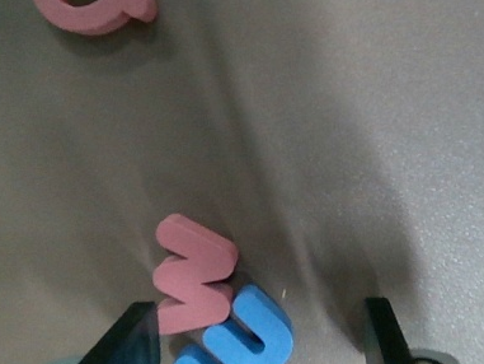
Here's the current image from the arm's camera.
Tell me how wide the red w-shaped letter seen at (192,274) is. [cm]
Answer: 2.3
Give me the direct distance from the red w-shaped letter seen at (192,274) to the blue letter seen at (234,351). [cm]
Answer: 2.7
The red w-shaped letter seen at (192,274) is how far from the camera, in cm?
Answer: 14.8
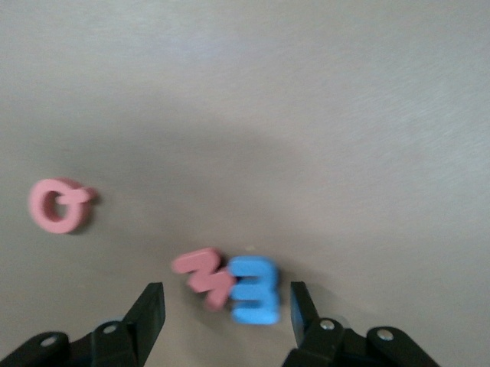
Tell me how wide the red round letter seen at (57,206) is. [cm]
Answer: 3.5
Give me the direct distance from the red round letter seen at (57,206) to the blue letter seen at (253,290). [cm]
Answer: 12.8
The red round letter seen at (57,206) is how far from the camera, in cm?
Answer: 17.9
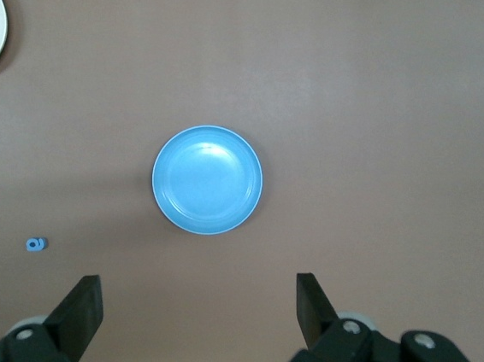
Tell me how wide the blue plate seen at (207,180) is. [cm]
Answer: 19.9
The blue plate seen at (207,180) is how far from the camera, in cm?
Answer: 60.8
